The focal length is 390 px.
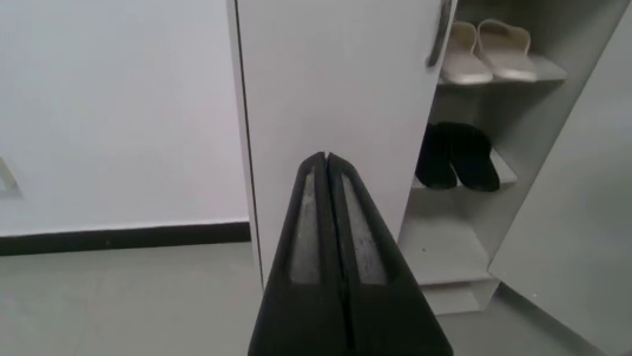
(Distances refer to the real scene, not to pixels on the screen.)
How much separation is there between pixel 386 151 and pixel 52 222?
82.9cm

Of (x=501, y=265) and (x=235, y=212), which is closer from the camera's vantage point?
(x=501, y=265)

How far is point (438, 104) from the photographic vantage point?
845mm

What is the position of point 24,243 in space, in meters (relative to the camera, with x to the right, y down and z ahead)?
(-0.730, 0.163, 0.920)

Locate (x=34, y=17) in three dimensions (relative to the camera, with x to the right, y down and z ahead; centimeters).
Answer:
(-47.4, -27.1, 62.6)

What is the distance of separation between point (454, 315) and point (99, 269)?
34.35 inches

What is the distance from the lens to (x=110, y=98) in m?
0.731

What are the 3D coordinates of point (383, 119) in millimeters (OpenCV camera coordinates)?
(89, -77, 520)

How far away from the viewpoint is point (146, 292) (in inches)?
35.43

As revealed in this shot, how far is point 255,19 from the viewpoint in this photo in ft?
1.342

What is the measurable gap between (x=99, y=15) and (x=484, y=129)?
0.769m

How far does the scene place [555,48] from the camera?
2.080 feet

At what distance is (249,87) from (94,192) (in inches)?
24.04

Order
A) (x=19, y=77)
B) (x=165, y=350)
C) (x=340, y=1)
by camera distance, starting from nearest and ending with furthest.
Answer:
(x=340, y=1), (x=19, y=77), (x=165, y=350)

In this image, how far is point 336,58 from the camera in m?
0.454

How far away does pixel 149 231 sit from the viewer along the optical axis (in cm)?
95.0

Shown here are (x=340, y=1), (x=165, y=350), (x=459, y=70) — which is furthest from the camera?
(x=165, y=350)

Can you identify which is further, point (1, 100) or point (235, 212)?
point (235, 212)

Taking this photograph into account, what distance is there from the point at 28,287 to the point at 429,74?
100.8 centimetres

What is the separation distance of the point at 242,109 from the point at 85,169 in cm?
55.3

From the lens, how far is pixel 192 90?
0.743m

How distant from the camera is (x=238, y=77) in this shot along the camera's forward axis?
43.9cm

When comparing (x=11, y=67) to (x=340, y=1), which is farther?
(x=11, y=67)
